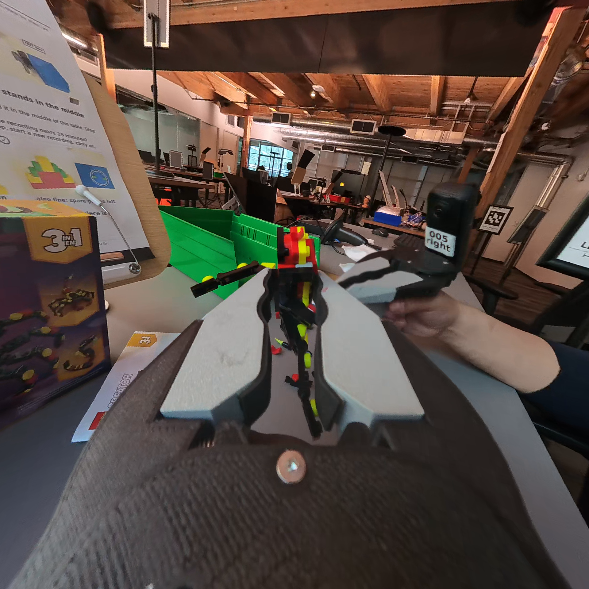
- Give me the depth of point 444,32. Use a full sentence.
- In camera coordinates, point 444,32 has a depth of 277.7 centimeters.
- Distance, point 565,80 to point 348,399? Use a full sentence.
- As the crow flies, point 565,80 to point 348,399 is 498.2 centimeters.
- What depth does the camera see point 113,244 at? Use a full sentence.
- The distance between the lens and point 113,244 is 27.0 centimeters.
- State how much farther from the camera point 33,350 is than point 464,524. Use a full sentence.
- The extra depth of point 33,350 over point 464,524 is 12.3 centimeters.
- Ranking point 49,73 and point 348,399 by distance from the camera, which comes out farther? Use a full sentence.
- Looking at point 49,73 and point 348,399, the one further back is point 49,73.
- Distance from point 464,524 to point 49,73? Use a full sentence.
- In the real scene, point 49,73 and point 464,524 are separated by 42.5 centimeters, point to point.
- Need depth of point 565,80 from the camera. Use a full sentence.
- Measured from the camera, point 565,80 is 291.6 centimeters away.
